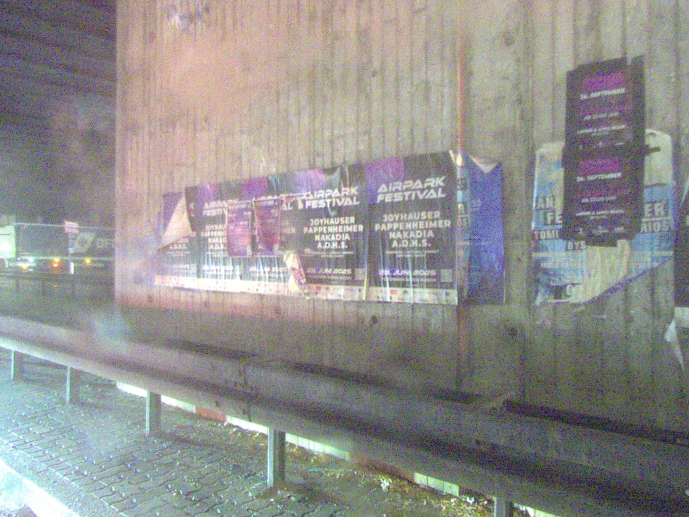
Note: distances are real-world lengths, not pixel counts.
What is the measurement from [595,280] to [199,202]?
117 inches

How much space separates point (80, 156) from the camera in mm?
17906

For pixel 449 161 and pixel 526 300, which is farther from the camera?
pixel 449 161

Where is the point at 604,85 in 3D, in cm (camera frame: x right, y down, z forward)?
(118, -77, 234)

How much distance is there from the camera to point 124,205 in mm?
4850

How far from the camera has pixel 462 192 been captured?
2775mm

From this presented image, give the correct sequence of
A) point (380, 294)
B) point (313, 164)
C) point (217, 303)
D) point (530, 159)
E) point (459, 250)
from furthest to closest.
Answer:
point (217, 303)
point (313, 164)
point (380, 294)
point (459, 250)
point (530, 159)

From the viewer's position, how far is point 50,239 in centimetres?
4480

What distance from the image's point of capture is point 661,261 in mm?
2246

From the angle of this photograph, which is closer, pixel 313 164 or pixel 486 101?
pixel 486 101

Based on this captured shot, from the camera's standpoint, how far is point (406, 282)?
9.71ft

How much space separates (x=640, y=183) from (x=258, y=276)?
2427 mm

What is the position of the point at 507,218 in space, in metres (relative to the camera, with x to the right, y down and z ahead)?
(0.86, -0.21, 2.70)

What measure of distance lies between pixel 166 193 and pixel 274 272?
4.87 feet

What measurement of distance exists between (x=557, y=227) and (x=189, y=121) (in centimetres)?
309

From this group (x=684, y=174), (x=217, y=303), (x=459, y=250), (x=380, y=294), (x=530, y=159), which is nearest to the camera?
(x=684, y=174)

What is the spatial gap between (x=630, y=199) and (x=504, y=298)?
72 centimetres

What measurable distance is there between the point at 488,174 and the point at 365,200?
2.54 ft

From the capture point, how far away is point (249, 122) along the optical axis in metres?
3.76

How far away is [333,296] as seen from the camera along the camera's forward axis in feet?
10.7

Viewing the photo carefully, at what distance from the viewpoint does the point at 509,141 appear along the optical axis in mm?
2660

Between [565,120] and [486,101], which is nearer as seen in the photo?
[565,120]

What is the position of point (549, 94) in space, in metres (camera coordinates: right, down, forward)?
(1.00, -0.78, 2.50)
